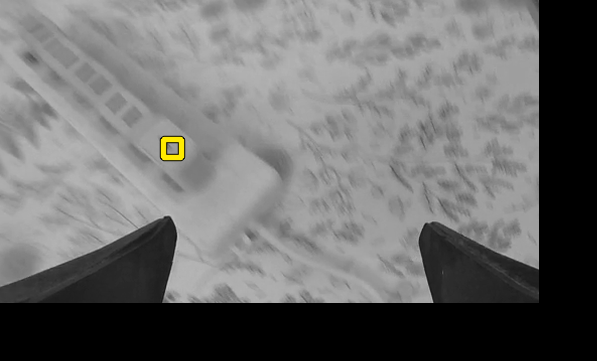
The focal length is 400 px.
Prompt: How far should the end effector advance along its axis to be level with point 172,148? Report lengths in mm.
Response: approx. 101 mm

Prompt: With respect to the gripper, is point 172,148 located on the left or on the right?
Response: left

